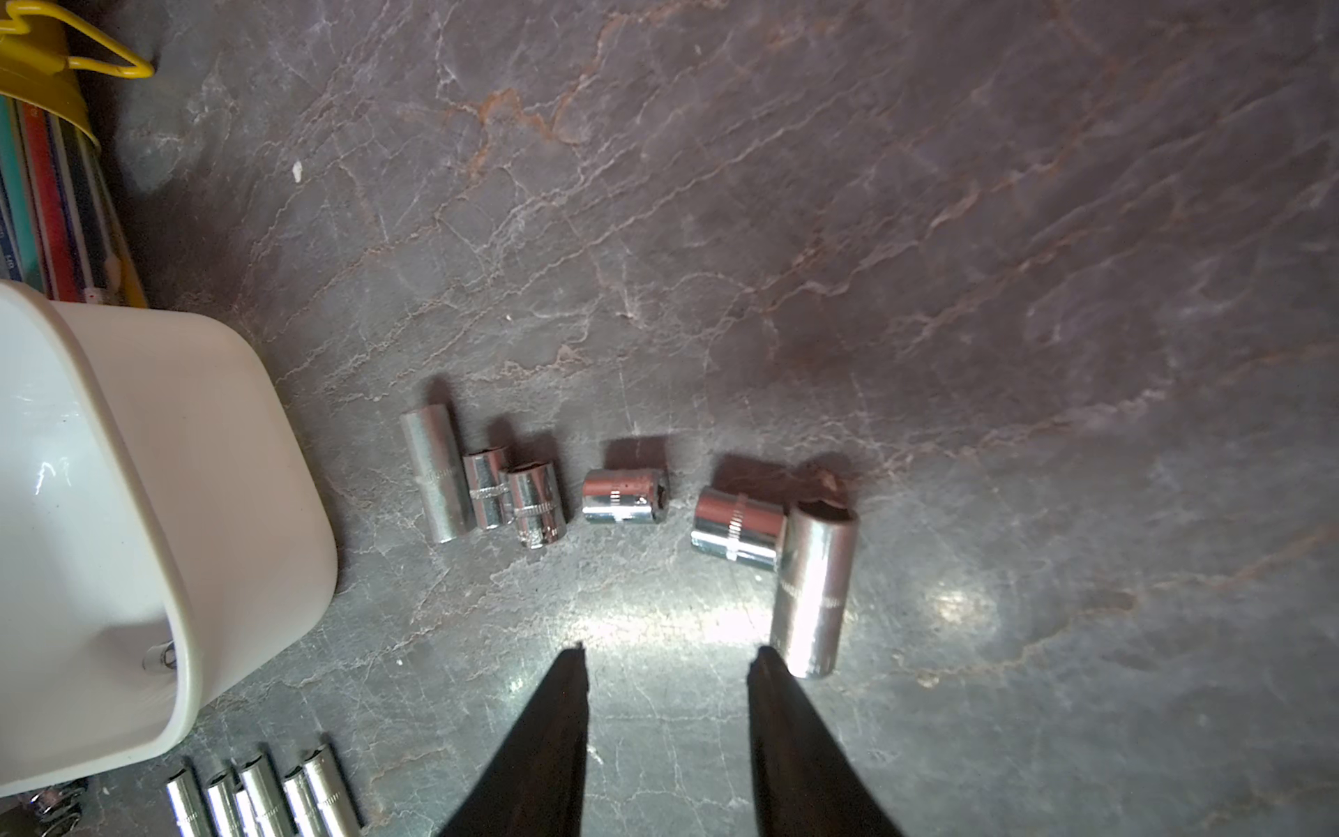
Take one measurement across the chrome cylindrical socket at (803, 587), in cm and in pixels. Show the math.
Actual size ≈ 1.9 cm
Edges: (778, 583), (846, 595)
Apparent size = √((846 − 778)² + (595 − 583)²) = 69 px
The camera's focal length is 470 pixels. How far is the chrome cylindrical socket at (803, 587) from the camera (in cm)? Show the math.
Distance = focal length × actual size / apparent size = 470 × 1.9 / 69 = 12.9 cm
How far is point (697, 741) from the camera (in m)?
0.17
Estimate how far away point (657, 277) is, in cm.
15.3
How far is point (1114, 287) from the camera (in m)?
0.12
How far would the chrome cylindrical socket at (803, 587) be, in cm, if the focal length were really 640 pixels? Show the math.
Distance = focal length × actual size / apparent size = 640 × 1.9 / 69 = 17.6 cm
